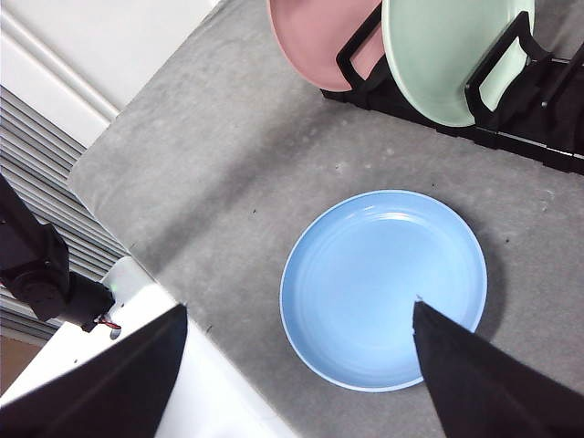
**How far is the blue plate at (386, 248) from the end of the gripper fingers?
A: 308 millimetres B: 557 millimetres**
A: 308 millimetres

**Measure the sideways offset of the rack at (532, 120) from the jaws.
A: left by 229 millimetres B: right by 229 millimetres**
B: right by 229 millimetres

**In the wrist camera, up or down from the end effector centerline, how far is the rack?**
up by 14 millimetres

**How far ahead, along the approach direction, is the rack from the gripper fingers?
A: 575 millimetres B: 1066 millimetres C: 167 millimetres D: 310 millimetres**
D: 310 millimetres

